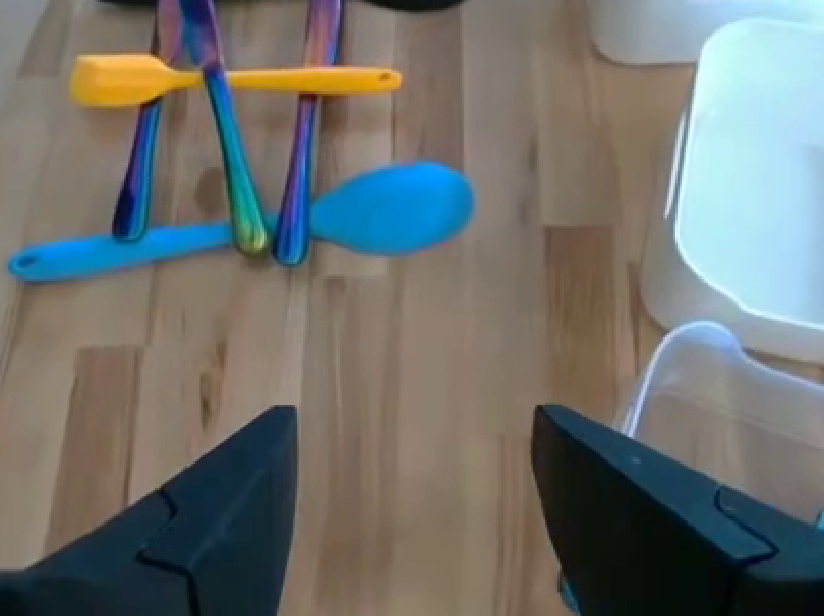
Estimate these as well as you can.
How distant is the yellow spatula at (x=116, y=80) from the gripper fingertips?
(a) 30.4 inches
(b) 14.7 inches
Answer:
b
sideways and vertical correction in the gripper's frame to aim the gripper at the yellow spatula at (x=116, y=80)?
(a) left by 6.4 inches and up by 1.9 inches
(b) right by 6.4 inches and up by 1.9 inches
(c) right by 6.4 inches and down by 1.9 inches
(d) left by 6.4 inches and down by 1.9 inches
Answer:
a
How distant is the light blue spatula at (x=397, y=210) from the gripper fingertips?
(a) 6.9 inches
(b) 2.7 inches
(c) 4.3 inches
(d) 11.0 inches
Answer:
d
